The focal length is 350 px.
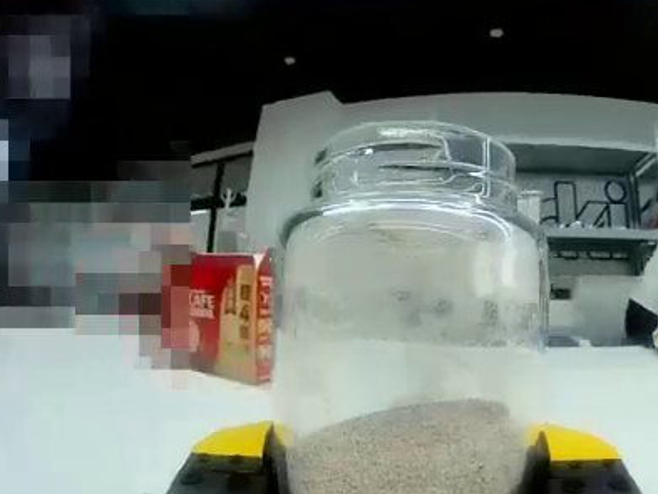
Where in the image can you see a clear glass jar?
[406, 315]

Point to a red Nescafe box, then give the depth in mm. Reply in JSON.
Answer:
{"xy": [225, 315], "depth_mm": 464}

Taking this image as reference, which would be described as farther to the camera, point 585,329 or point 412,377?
point 585,329

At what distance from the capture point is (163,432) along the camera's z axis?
257mm

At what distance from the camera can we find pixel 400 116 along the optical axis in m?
2.820

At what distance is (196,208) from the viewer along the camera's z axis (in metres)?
4.271

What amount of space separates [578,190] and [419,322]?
2.761m

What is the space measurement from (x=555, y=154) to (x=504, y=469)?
93.38 inches

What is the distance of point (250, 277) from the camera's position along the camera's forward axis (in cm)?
45.2

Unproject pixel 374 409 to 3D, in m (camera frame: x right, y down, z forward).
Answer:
(0.008, 0.032, 0.065)

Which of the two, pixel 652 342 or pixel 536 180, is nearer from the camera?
pixel 652 342

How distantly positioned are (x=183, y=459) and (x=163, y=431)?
61mm

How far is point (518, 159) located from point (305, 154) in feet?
5.605

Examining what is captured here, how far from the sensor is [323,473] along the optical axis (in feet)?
0.216

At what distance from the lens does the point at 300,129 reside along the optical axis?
118.44 inches

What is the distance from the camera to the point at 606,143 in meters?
1.587

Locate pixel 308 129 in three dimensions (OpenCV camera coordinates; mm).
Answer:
(-204, -1015, 2978)

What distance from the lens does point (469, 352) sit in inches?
2.54

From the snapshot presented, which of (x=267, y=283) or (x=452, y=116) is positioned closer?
(x=267, y=283)
